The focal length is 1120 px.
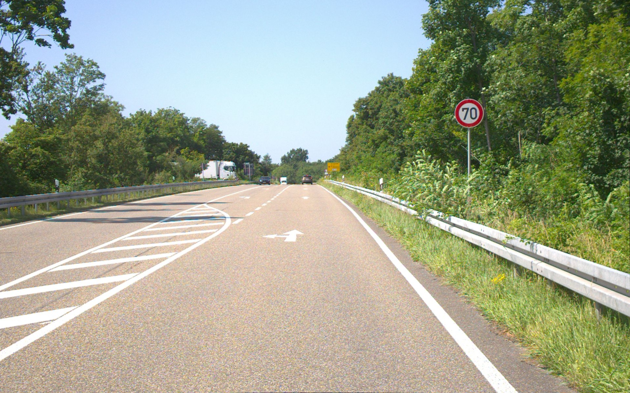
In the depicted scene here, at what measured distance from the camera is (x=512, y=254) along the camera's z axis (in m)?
13.7

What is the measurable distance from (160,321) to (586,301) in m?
4.22

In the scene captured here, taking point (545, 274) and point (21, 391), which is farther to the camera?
point (545, 274)

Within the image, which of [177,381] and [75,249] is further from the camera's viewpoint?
[75,249]

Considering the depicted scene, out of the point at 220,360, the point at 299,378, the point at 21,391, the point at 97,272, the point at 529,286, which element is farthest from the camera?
the point at 97,272

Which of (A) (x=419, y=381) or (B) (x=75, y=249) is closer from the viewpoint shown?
(A) (x=419, y=381)

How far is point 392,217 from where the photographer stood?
1233 inches

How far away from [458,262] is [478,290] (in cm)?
297

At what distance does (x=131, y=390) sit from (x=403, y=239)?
17793mm

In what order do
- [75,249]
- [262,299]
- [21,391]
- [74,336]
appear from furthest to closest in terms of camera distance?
[75,249] > [262,299] > [74,336] > [21,391]

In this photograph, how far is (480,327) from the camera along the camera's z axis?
11.0 m

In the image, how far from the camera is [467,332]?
10.7 meters

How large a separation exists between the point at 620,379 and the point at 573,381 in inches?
32.7

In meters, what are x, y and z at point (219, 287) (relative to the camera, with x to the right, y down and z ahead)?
(-1.23, 1.25, 14.91)

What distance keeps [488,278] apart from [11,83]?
33213mm

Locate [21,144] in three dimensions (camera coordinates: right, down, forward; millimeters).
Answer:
(-16088, -2629, 62119)

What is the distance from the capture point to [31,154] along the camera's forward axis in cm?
6267

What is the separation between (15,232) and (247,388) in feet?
70.7

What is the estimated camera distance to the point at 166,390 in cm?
786

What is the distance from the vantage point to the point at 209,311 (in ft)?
40.1

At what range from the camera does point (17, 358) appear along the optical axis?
30.2 ft

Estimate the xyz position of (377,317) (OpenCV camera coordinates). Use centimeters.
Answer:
(68, 131, 1184)

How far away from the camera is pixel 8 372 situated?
27.9 feet
